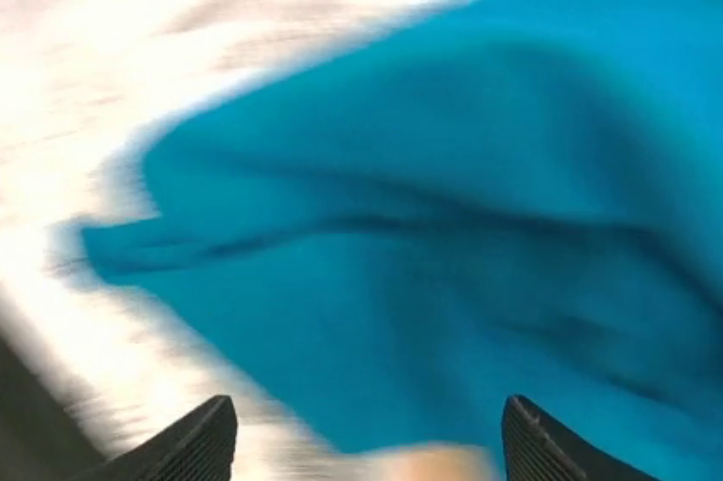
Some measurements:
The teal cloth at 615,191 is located 0.090 metres from the end effector's fingertips.
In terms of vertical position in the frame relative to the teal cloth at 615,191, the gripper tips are further down.
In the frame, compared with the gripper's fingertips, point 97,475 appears lower.
